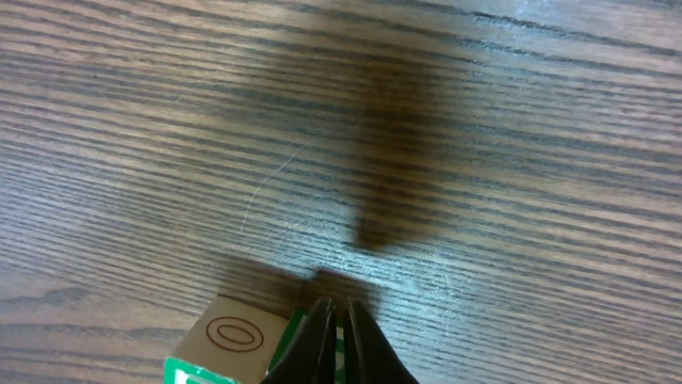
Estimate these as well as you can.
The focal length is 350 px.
Of point <334, 329> and point <502, 290>, the one with the larger depth is point <502, 290>.
Of point <444, 116> and point <355, 285>, the one with the larger depth is point <355, 285>.
Of point <119, 233> and point <620, 85>, the one with the larger depth is point <119, 233>.
Measured in 3D, the distance from point <405, 20> to point <444, 116> is 0.027 metres.
From point <334, 329> to point <355, 285> it is 0.033 metres.
The estimated depth of point <405, 20> from the camera is 0.088 metres.
The segment joining point <119, 233> and point <502, 290> has a length of 0.137 metres.
